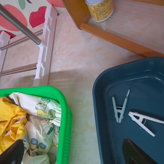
Find the left/right offset of the blue tray at (163,74) relative to the tips of the gripper. Round it. Spell it out.
Eight inches right.
Per the end effector's camera, does it need to go up or down to point at the blue tray at (163,74)?
Up.
Compute the distance along the gripper's forward axis from the finger tips to the blue tray at (163,74). Round it. Spell it out.
Six inches.
